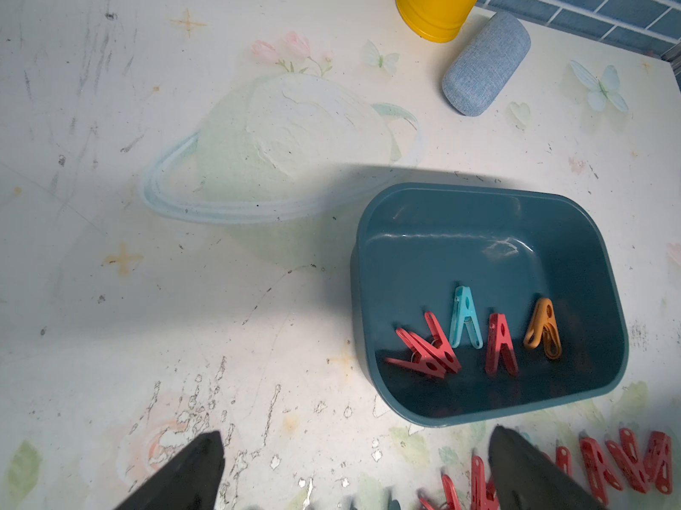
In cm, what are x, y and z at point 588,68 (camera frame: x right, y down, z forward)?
(38.4, -26.9, 43.9)

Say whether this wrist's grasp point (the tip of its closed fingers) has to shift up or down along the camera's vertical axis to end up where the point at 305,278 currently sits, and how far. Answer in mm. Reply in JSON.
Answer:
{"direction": "up", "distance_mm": 36}

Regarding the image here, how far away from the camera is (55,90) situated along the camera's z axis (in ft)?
0.806

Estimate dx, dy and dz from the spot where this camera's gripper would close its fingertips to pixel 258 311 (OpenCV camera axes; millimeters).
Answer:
(-71, -12, 144)

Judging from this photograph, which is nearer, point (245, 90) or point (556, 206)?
point (556, 206)

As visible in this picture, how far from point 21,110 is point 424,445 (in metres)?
0.405

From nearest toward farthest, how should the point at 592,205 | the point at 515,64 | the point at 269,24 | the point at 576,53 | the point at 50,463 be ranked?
the point at 50,463, the point at 269,24, the point at 515,64, the point at 592,205, the point at 576,53

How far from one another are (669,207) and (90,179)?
0.709 meters

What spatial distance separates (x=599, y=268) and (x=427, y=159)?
19.0 cm

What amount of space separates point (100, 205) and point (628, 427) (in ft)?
1.811

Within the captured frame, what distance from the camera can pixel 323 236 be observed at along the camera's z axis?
10.41 inches

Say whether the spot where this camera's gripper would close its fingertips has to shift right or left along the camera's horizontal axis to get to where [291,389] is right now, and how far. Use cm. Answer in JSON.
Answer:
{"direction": "left", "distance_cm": 4.3}

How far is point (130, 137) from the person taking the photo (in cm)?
24.9

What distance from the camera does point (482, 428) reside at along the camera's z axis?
0.252 m

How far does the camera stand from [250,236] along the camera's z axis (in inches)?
9.84

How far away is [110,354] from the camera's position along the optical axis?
8.12 inches

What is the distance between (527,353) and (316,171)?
271mm

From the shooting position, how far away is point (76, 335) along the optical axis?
0.205m

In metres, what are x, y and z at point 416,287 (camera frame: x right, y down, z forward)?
(0.073, 0.031, 0.269)

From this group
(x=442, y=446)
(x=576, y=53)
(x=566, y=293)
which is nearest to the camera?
(x=442, y=446)

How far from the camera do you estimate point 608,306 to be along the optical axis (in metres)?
0.238

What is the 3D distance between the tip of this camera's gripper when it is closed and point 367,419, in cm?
15.9

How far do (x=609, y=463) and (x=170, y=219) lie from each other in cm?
47.9

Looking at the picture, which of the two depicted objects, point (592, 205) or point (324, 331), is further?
point (592, 205)

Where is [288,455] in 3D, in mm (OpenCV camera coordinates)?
(-39, 144, 213)

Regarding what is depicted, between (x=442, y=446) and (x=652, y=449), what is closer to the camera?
(x=442, y=446)

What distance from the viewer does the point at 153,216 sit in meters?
0.236
